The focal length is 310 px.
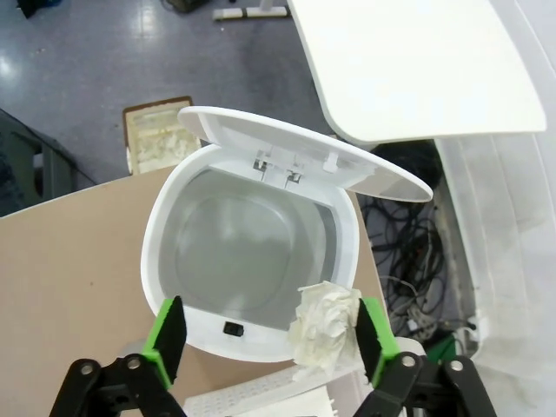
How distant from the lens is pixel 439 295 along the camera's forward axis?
1.362 metres

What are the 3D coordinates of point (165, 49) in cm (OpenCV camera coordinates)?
(-50.8, -75.2, 122.1)

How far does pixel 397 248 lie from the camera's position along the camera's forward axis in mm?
1338

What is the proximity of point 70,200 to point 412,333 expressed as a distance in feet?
4.649

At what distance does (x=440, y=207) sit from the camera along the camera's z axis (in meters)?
1.425

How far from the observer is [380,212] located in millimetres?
1345

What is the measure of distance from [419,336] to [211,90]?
1436 mm

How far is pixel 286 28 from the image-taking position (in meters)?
1.385

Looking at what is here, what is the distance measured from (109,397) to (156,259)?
10.5 centimetres

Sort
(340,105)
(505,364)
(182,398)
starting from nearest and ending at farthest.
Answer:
(182,398), (340,105), (505,364)

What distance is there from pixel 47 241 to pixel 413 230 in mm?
1401

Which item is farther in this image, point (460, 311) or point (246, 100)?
point (460, 311)

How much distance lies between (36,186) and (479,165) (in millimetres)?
1660

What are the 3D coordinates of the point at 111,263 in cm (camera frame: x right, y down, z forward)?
(-16.7, 4.8, 28.5)

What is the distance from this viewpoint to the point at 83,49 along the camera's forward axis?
112.3 cm

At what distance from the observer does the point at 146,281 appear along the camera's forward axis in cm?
16.7

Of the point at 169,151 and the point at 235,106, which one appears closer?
the point at 169,151

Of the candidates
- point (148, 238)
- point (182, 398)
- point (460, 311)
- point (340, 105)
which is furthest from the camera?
point (460, 311)

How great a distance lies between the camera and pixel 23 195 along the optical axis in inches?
19.97

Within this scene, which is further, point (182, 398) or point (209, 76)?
point (209, 76)

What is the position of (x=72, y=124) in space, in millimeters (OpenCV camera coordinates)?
(-853, -380, 1075)

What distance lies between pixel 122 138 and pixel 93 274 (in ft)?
3.341

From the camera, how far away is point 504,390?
1.066m
